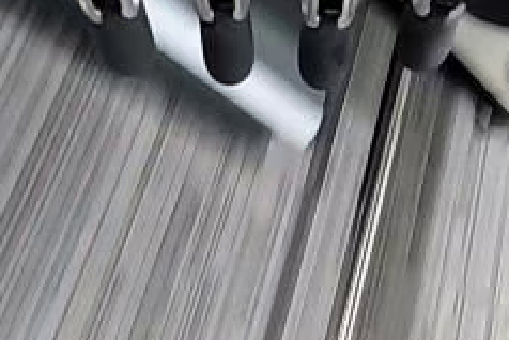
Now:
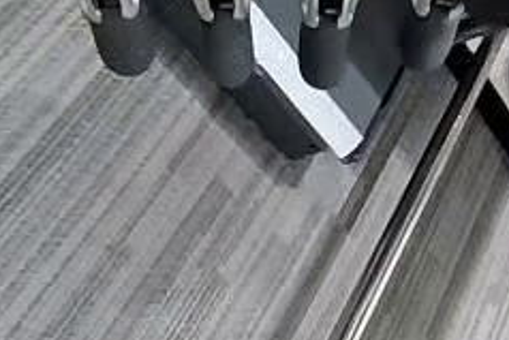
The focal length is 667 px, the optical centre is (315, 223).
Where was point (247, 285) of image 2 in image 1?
[238, 272]
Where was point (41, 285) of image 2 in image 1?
[56, 327]
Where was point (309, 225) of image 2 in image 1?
[281, 199]
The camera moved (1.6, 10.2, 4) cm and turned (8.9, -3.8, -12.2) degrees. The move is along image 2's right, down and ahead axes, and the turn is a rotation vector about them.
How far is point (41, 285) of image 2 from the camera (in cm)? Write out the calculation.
Same point in image 1: (56, 327)
Lens distortion: small
Without the rotation = (56, 327) rotated by (-8.9, 3.8, 12.2) degrees = (71, 378)
Parallax in y = 378 - 285 = 93 px
Pixels from centre = 378 - 223 = 155 px
Depth = (focal length × move down - pixels from centre × move ahead) / parallax = (667 × 10.2 - 155 × 4) / 93 = (6803.4 - 620) / 93 = 6183.4 / 93 = 66.5 cm
